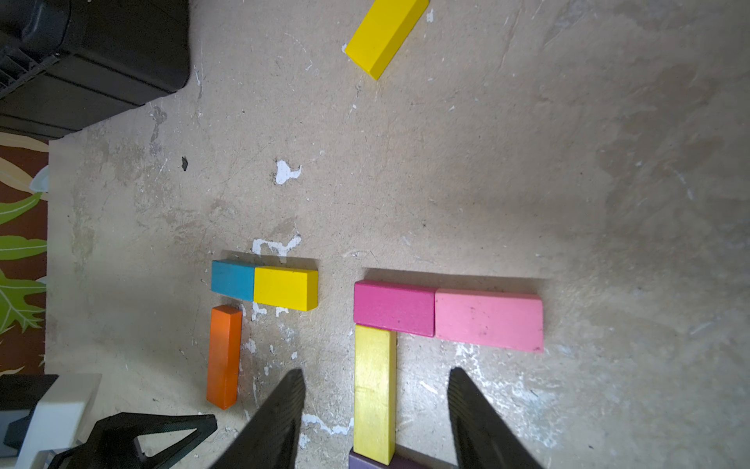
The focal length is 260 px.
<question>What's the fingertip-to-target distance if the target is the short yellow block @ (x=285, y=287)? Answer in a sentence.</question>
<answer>It's 15.0 cm.</answer>
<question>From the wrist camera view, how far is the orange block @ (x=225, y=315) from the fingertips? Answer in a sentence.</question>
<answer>I'd put it at 21.9 cm.</answer>
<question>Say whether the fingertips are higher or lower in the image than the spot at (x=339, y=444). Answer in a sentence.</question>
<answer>The fingertips are higher in the image.</answer>
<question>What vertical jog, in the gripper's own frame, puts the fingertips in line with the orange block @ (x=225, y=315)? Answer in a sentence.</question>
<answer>The TCP, moving up or down in the gripper frame to center on the orange block @ (x=225, y=315), needs to go 9.4 cm down.</answer>
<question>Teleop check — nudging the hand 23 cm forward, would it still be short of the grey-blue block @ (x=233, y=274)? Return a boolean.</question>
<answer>false</answer>
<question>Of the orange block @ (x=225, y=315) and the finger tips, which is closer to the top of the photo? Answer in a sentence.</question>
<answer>The orange block @ (x=225, y=315) is closer to the top edge than the finger tips.</answer>
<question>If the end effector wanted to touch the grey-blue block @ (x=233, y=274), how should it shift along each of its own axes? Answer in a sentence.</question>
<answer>The fingertips will meet the grey-blue block @ (x=233, y=274) after a gripper-frame move of 13.5 cm left, 5.8 cm down and 14.6 cm forward.</answer>
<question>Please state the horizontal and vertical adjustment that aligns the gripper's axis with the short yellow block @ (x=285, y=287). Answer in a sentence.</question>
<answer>It's 7.6 cm left and 5.1 cm down in the gripper's frame.</answer>
